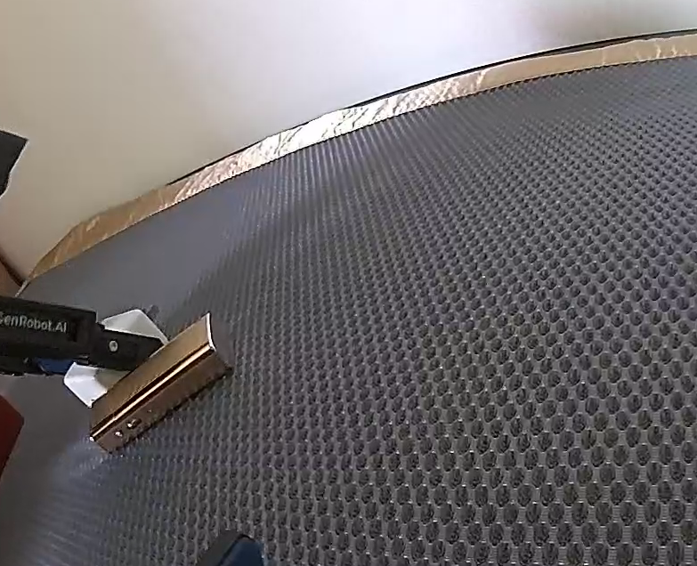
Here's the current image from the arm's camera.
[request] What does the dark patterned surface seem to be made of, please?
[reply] It seems to be made of a mesh fabric.
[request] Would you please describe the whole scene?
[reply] A dark grey surface with a mesh-like pattern of small ovals fills most of the view, with a shiny gold-brown border along its far edge and a pale wall beyond. On the left, a black gripper part and a white piece are next to a shiny gold, box-like object. Small parts of a red object and a dark blue object show at the edges of the picture.
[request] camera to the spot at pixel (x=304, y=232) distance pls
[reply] 34.1 cm
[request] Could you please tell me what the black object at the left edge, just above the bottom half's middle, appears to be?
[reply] It appears to be part of a gripper, with white lettering on it.
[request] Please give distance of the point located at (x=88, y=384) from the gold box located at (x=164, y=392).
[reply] 6.3 cm
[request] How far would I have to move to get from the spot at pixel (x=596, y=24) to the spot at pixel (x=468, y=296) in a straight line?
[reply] 24.3 cm
